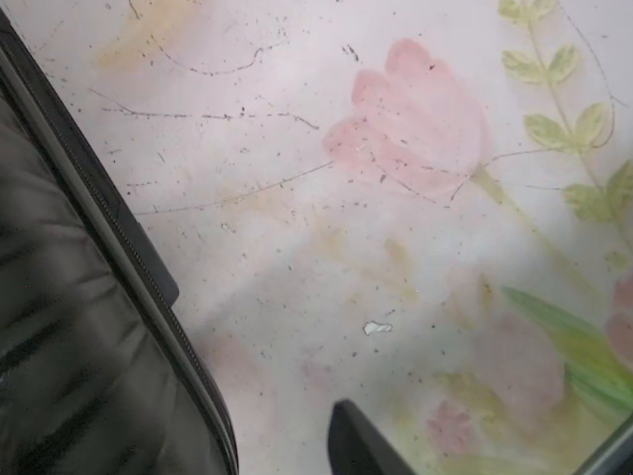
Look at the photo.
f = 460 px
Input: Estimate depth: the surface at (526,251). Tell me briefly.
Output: The surface at (526,251) is at a depth of 36 cm.
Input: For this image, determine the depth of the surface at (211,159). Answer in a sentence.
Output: The range from the camera to the surface at (211,159) is 31 cm.
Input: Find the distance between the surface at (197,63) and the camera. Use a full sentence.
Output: The camera's distance to the surface at (197,63) comes out to 31 cm.
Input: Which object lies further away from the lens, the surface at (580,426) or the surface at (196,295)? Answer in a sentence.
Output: Looking at the surface at (580,426) and the surface at (196,295), the one further back is the surface at (580,426).
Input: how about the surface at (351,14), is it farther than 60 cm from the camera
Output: No
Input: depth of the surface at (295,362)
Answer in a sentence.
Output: In this image, the depth of the surface at (295,362) is roughly 32 cm.
